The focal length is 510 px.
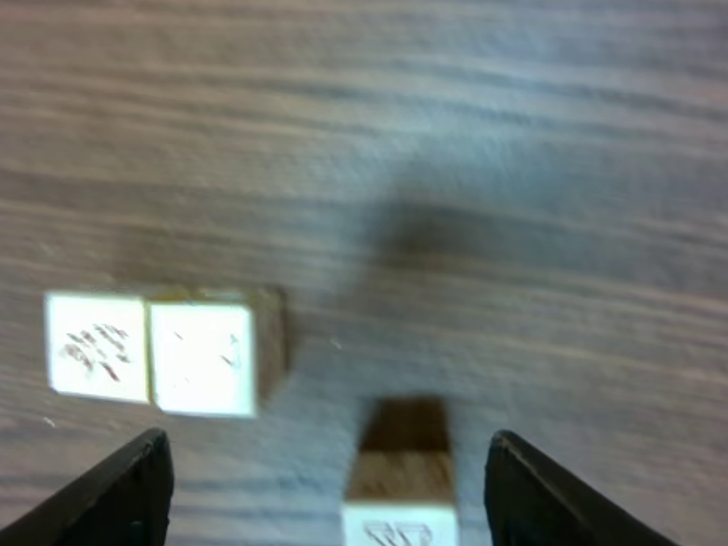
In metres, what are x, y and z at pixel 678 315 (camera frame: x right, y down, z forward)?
(0.087, 0.012, 0.147)

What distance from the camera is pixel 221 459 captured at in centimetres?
16.9

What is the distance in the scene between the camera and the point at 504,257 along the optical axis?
15.1 cm

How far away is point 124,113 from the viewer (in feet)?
0.521

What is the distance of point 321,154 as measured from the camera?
0.153m

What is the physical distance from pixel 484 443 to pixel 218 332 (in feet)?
0.287

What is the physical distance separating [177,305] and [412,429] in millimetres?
81

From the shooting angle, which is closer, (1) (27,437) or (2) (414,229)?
(2) (414,229)

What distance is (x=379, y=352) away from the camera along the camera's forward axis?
0.520 ft

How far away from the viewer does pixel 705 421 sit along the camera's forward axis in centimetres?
15.0

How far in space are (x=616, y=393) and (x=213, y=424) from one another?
0.125 meters

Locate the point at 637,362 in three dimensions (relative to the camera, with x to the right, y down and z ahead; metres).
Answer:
(0.078, 0.025, 0.150)

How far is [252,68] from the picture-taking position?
152 millimetres

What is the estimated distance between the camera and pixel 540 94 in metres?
0.144

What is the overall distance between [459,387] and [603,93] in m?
0.092

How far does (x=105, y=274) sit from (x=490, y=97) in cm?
13.5

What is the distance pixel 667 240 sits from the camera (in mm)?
145

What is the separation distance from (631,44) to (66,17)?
0.560ft

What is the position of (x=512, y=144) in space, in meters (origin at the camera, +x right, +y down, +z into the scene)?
(0.042, -0.036, 0.147)
